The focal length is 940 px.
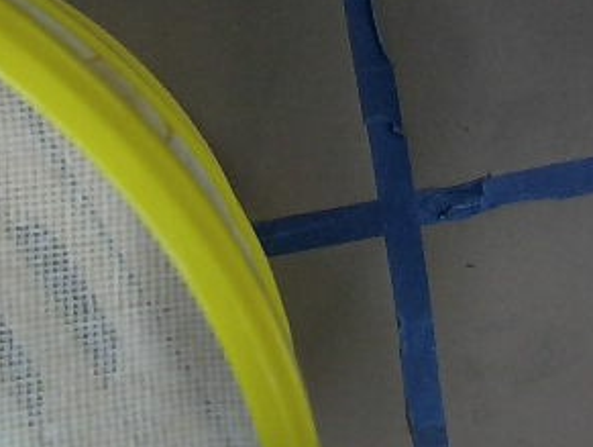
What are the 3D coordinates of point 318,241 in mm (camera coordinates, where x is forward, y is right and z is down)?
(256, 6, 5)

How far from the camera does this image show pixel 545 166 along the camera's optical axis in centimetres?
25.9

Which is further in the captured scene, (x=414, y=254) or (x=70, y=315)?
(x=414, y=254)

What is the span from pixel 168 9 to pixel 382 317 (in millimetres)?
101

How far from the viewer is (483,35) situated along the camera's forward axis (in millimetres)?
250

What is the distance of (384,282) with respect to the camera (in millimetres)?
260

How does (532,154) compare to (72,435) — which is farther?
(532,154)

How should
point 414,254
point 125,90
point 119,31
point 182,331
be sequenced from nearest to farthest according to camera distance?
point 125,90
point 182,331
point 119,31
point 414,254

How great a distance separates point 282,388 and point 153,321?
0.144 ft

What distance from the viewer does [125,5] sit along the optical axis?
0.237 meters

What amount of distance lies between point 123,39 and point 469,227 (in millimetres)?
105

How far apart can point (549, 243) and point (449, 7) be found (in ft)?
0.231

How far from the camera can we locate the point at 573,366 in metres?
0.271

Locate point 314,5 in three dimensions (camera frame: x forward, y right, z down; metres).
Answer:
(0.243, 0.005, -0.056)

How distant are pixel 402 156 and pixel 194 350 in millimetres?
105

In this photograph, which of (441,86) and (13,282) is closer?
(13,282)

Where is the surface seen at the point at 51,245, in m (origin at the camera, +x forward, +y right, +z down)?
(0.169, -0.044, 0.004)

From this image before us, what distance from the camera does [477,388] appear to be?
0.269 meters

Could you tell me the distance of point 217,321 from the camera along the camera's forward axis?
0.427 feet

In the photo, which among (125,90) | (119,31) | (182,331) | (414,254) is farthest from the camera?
(414,254)

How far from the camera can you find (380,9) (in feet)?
0.804

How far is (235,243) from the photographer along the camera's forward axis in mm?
131

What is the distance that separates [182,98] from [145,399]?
3.74 inches
